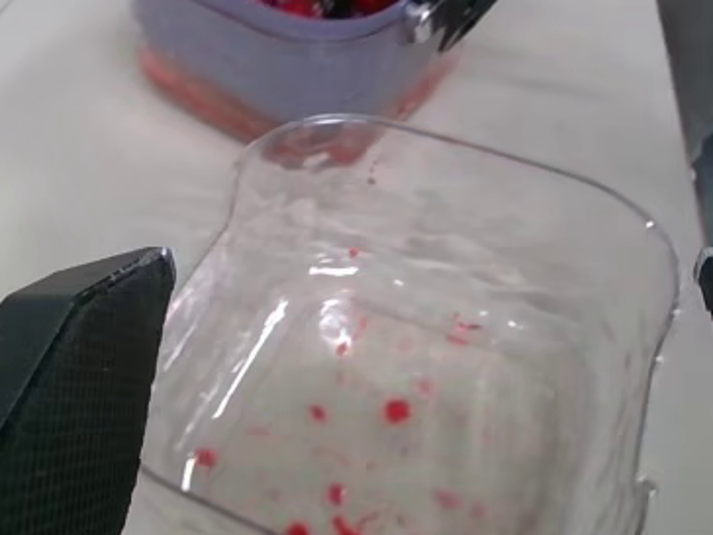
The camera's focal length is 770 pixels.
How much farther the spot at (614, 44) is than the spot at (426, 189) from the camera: 10 cm.
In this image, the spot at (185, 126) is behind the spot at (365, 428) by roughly 9 cm.
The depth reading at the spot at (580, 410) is 27 cm.
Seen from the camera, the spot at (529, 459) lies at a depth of 26 cm.
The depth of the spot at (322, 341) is 29 cm.
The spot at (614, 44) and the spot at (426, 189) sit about 18 cm from each other.
